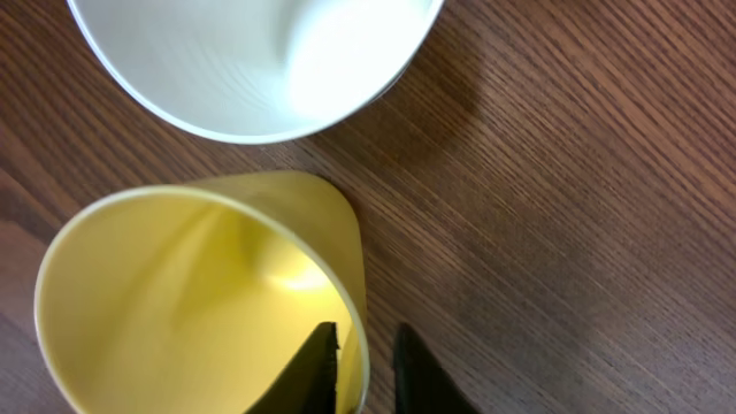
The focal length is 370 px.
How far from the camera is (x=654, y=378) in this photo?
6.09 inches

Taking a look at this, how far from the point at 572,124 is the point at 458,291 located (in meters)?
0.080

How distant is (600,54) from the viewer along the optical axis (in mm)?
133

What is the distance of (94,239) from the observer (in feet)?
0.318

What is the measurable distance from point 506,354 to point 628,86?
117 millimetres

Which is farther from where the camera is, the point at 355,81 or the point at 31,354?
the point at 31,354

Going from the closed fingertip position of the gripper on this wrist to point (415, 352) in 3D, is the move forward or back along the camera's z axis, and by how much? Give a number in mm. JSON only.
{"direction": "back", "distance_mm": 21}

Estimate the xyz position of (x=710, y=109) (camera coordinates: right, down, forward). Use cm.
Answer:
(12.2, -3.5, 13.2)

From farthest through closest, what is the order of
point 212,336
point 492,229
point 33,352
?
1. point 33,352
2. point 492,229
3. point 212,336

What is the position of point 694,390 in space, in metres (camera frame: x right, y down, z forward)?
(0.135, 0.075, 0.153)

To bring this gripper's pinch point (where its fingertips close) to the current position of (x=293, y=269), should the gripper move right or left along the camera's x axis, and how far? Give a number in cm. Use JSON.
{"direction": "left", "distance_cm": 3.2}

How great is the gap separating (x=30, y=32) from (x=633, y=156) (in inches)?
10.16

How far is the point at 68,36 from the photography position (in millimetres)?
163

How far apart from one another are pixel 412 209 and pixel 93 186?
0.497ft

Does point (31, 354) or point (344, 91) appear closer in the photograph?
point (344, 91)

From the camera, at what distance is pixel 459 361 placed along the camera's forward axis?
167 mm

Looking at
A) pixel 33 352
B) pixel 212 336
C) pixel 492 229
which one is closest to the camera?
pixel 212 336

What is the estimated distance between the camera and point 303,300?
0.516ft

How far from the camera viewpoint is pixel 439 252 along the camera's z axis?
157mm

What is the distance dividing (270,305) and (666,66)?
0.174 metres

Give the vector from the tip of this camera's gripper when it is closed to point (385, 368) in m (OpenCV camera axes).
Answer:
(0.009, 0.041, 0.078)

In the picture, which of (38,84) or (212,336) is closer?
(212,336)

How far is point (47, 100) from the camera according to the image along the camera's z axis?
0.560ft

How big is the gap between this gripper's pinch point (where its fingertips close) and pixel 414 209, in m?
0.071

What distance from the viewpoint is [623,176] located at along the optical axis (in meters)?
0.140

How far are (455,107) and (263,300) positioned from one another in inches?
4.35

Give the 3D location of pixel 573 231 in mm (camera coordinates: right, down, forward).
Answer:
(81, 9, 147)
